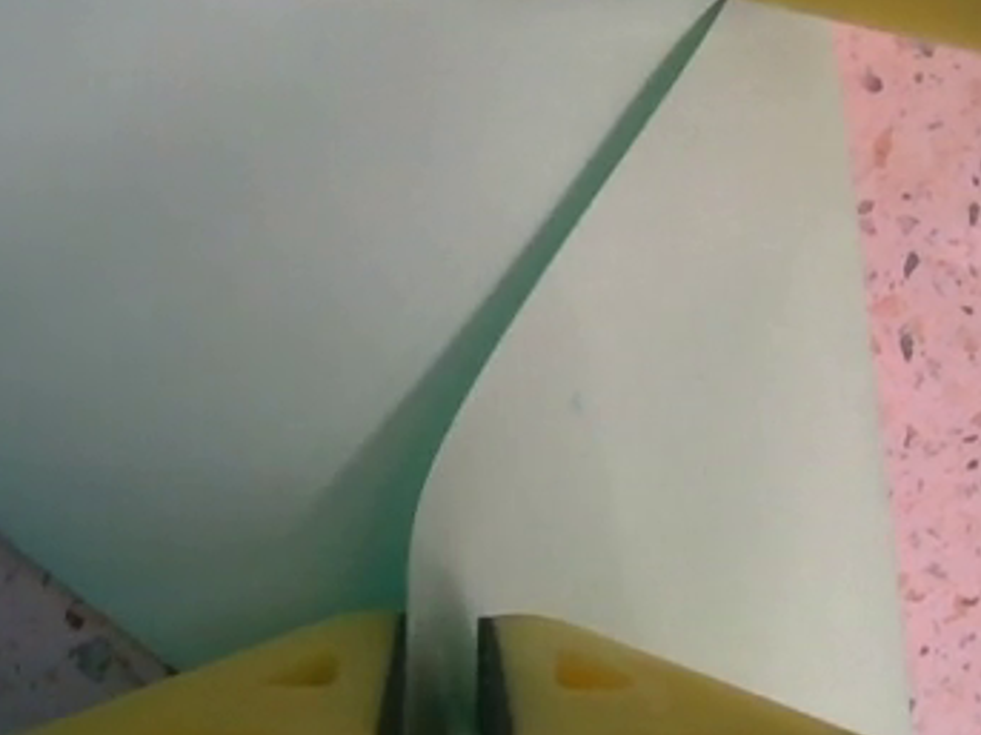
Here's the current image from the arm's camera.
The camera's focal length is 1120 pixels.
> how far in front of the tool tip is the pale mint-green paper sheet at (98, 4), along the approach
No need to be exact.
Still 2 centimeters.
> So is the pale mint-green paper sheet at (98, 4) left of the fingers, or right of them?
Left.
